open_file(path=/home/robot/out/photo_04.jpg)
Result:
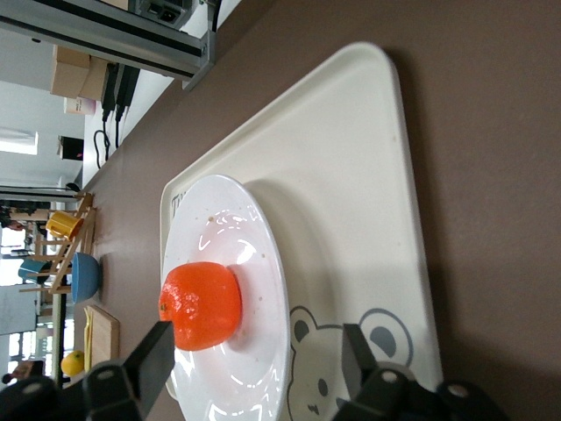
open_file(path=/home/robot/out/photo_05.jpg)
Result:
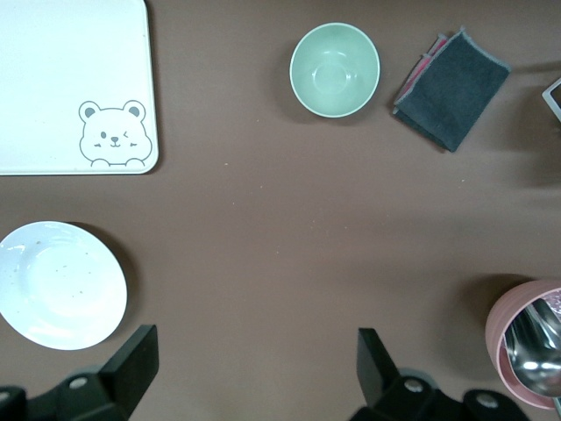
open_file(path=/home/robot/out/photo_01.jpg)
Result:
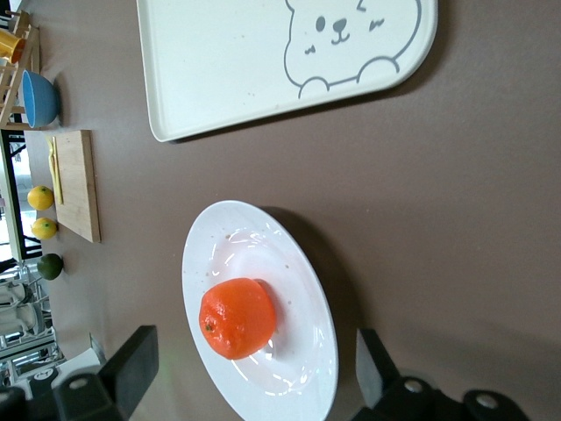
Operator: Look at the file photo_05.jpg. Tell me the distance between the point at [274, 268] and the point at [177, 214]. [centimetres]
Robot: about 18.3 cm
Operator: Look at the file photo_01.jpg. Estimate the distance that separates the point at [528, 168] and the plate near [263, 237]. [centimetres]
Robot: about 20.9 cm
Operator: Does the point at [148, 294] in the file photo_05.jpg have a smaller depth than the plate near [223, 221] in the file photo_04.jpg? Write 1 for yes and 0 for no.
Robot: 0
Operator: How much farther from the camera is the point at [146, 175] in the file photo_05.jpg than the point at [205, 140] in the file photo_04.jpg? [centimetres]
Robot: 15.2 cm
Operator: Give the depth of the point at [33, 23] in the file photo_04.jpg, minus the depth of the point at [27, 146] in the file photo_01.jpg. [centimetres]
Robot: -95.3 cm
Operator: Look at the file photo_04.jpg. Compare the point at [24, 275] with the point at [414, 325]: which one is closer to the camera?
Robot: the point at [414, 325]
